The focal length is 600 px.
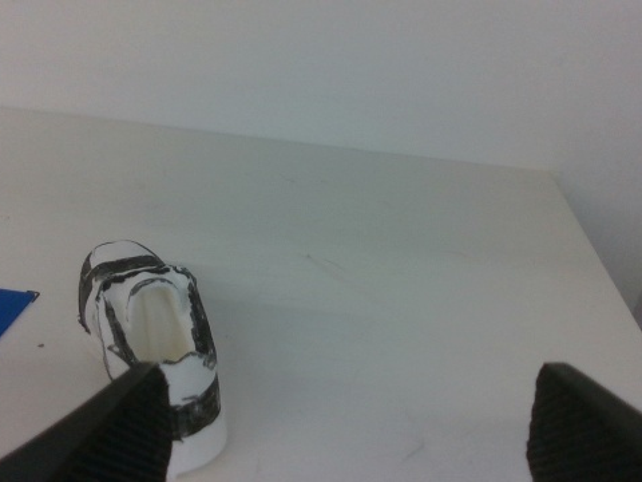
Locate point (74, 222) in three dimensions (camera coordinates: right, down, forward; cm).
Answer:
(-18.9, -1.4, 46.5)

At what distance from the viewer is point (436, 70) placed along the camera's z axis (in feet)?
1.93

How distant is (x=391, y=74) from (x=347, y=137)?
3.04 inches

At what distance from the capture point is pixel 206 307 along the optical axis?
0.40 m

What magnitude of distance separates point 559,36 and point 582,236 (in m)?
0.19

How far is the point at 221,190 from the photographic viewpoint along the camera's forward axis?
53.7 centimetres

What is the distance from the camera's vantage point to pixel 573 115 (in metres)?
0.60

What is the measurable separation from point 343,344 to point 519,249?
0.20 metres

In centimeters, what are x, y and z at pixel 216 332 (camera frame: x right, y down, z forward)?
(-6.5, 5.7, 37.7)

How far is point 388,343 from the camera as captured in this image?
38.3 cm

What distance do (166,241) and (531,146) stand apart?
1.258 feet

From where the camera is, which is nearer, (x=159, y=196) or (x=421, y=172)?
(x=159, y=196)

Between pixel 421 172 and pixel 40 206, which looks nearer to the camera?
pixel 40 206

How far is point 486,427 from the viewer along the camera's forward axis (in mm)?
332

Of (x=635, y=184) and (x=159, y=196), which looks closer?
(x=159, y=196)

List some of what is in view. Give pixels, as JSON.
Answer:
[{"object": "shoe", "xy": [149, 334]}]

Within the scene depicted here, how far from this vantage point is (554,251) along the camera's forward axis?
507mm

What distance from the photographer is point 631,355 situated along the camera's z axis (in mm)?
399
